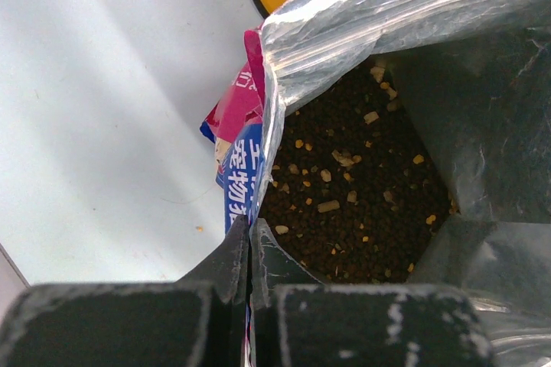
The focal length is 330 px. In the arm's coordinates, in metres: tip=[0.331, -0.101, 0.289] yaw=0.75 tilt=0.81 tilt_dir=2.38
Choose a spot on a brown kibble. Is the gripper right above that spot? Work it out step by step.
Brown kibble: pixel (329, 206)
Spot straight below the gripper: (266, 181)
Gap right in the picture ~ 0.068 m
Gap up in the picture ~ -0.021 m
Picture right, in the arm's axes = (cos(yaw), sin(yaw)) = (cos(0.75), sin(0.75)) = (0.732, 0.682)
Picture up, in the arm's axes = (-sin(yaw), cos(yaw)) = (-0.682, 0.732)
Move = gap right * picture right + gap up * picture up = 0.068 * (0.732, 0.682) + (-0.021) * (-0.682, 0.732) = (0.064, 0.031) m
New position = tip + move = (0.331, -0.101) + (0.064, 0.031) = (0.395, -0.070) m
Distance to move = sqrt(0.064**2 + 0.031**2) = 0.071 m
Lined up (within 0.02 m)? 0.071 >= 0.02, so no
